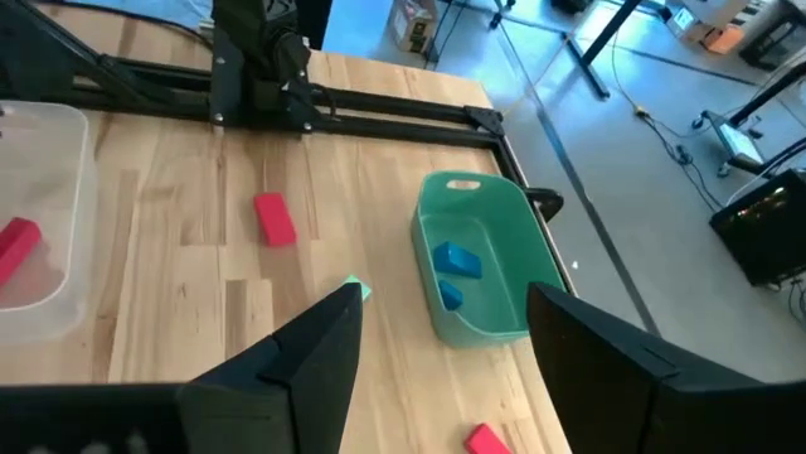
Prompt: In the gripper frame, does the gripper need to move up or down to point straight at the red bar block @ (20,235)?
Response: Down.

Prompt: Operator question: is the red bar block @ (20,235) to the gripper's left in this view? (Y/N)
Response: Y.

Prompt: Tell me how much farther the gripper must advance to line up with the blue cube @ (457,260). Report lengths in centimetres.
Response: 36.3 centimetres.

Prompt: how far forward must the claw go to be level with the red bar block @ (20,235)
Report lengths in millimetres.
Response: 222 millimetres.

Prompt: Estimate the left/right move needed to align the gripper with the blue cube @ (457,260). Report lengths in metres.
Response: 0.046 metres to the right.

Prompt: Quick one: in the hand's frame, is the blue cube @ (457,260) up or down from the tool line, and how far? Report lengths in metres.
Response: 0.159 metres down.

